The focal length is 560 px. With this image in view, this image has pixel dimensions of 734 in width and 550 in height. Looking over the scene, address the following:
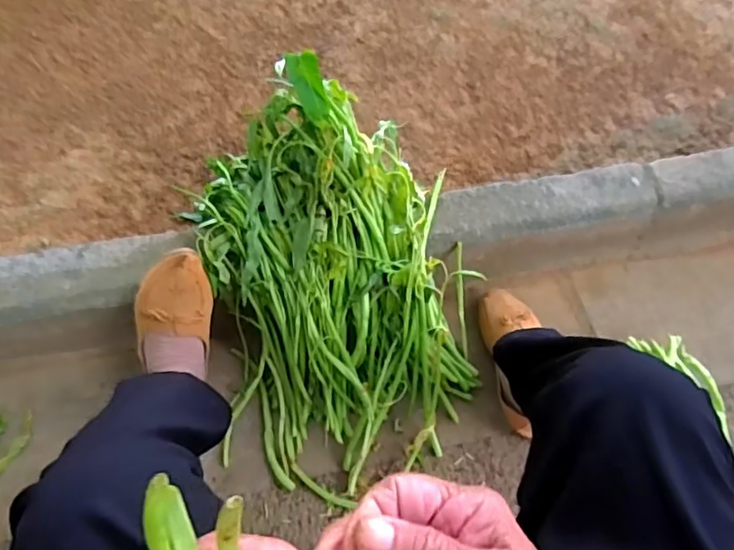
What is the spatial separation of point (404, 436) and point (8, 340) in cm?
54.6

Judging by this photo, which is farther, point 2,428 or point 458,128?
point 458,128

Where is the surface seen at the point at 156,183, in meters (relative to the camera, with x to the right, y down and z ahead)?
(-0.338, -0.148, 0.931)

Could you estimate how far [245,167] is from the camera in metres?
0.807

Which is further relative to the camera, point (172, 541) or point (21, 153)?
point (21, 153)

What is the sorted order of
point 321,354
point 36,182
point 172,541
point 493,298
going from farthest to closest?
1. point 36,182
2. point 493,298
3. point 321,354
4. point 172,541

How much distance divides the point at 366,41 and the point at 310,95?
0.491 metres

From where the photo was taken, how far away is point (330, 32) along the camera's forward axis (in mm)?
1115

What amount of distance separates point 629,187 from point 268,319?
22.20 inches

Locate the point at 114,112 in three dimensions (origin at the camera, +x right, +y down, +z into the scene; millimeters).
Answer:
(-439, -284, 1010)

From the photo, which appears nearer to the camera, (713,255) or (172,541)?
(172,541)

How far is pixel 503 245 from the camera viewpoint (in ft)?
2.703

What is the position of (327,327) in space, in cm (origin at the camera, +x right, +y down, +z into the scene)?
(-5.1, 6.9, 73.6)

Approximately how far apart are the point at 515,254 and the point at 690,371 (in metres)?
0.292

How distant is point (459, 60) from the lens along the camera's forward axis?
1060mm

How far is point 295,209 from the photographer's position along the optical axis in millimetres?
745

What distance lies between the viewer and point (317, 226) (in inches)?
28.54

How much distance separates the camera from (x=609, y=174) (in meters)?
0.836

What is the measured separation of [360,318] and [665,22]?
35.60 inches

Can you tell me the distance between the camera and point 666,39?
1077mm

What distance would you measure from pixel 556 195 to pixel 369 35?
1.732 feet

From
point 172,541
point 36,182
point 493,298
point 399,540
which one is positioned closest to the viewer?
point 172,541

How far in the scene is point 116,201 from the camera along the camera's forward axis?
3.009 ft
